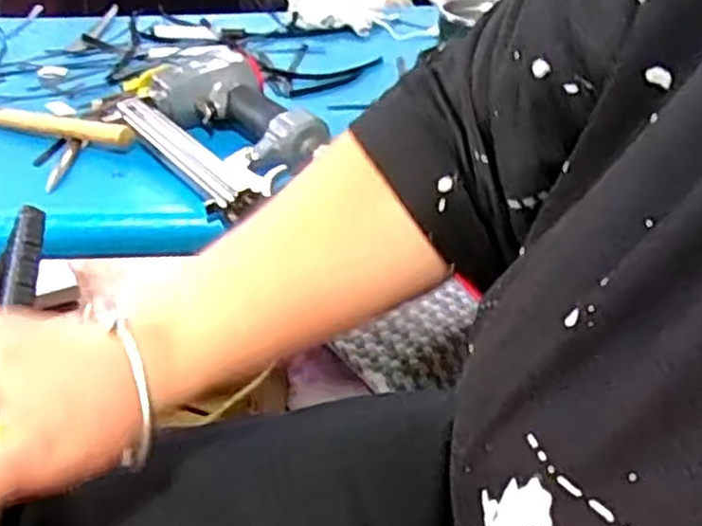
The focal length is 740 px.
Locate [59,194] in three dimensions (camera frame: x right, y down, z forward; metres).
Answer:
(-0.257, -0.060, 0.618)

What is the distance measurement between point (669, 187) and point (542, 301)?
0.153 feet

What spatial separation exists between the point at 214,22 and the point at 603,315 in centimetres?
93.7

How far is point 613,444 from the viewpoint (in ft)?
0.619

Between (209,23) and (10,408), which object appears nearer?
(10,408)

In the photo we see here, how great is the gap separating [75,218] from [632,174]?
490 mm

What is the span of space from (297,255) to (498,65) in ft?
0.397

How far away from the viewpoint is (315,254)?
0.344m

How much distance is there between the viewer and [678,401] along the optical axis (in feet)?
0.586

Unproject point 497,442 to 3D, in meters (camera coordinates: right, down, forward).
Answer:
(0.041, 0.051, 0.225)

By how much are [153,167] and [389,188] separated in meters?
0.369

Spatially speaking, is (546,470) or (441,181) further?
(441,181)

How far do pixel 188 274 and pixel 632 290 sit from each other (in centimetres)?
19.2

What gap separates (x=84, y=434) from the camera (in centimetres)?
26.8

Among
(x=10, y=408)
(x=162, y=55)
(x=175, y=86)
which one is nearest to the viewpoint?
(x=10, y=408)

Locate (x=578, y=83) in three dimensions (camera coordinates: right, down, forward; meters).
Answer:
(0.081, -0.066, 0.276)

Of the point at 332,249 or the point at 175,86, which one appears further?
the point at 175,86

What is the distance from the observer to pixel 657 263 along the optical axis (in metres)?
0.193

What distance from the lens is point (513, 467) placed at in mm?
215

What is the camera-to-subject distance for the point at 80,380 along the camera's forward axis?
0.902 ft

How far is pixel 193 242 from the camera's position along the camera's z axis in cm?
60.2

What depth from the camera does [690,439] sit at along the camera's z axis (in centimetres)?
17.8

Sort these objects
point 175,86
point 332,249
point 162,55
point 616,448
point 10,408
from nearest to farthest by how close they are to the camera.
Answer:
point 616,448
point 10,408
point 332,249
point 175,86
point 162,55
